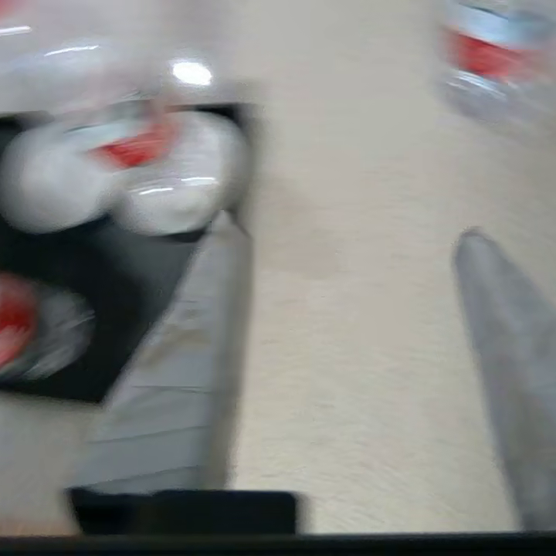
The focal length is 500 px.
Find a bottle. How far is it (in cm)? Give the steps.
Location: (497, 29)
Edges: (447, 61), (546, 61)
Apparent size = 546 - 447 = 99 px
True size ≈ 7.0 cm
Distance from the camera = focal length * true size / apparent size = 500 * 7.0 / 99 = 35.4 cm
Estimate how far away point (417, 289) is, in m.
0.344
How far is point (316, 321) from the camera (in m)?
0.353
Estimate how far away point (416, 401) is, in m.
0.328
